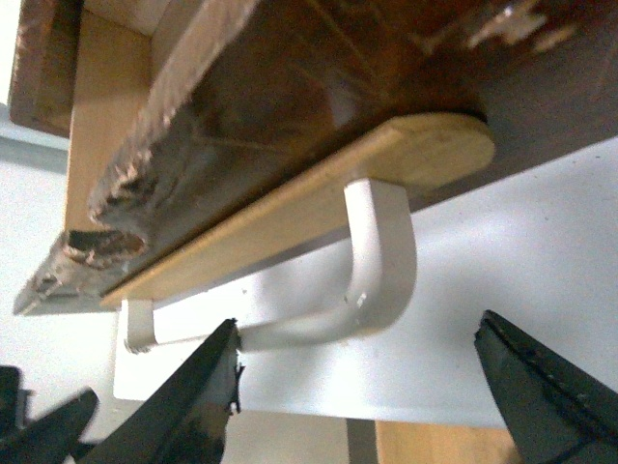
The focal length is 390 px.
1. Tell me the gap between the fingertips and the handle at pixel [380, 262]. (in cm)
3.5 centimetres from the fingertips.
